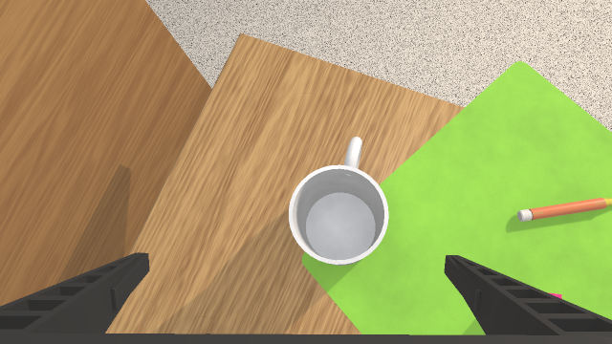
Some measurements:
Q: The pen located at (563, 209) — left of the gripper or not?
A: No
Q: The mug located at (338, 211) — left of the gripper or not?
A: No
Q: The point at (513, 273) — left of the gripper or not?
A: No
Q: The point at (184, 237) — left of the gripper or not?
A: Yes
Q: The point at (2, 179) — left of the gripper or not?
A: Yes
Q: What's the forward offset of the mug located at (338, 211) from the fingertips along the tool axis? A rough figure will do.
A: 23 centimetres
